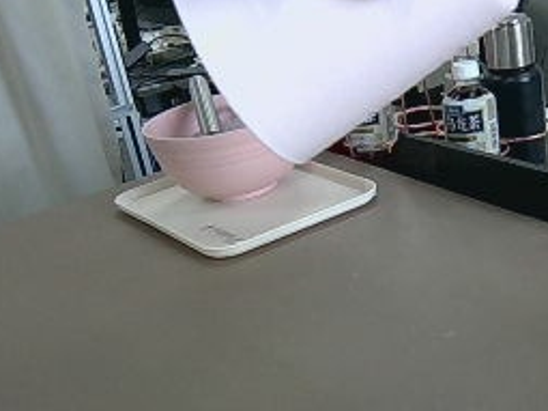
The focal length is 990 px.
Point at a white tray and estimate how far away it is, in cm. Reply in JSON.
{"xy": [314, 194], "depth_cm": 115.2}
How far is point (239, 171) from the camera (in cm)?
114.5
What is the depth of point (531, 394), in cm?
70.4
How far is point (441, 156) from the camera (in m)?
1.117
